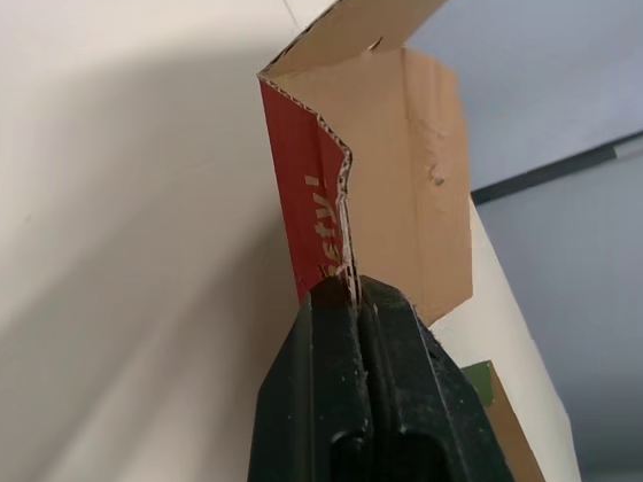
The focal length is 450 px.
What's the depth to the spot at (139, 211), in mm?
It's 167 millimetres away.
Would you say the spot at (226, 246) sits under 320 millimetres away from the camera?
yes
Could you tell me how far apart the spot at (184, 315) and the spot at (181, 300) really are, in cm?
They're about 0.6 centimetres apart.
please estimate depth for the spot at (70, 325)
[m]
It's about 0.130 metres away.
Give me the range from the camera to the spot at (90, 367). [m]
Roughly 0.130 metres.
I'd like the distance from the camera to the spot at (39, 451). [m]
Looks like 0.112 metres.
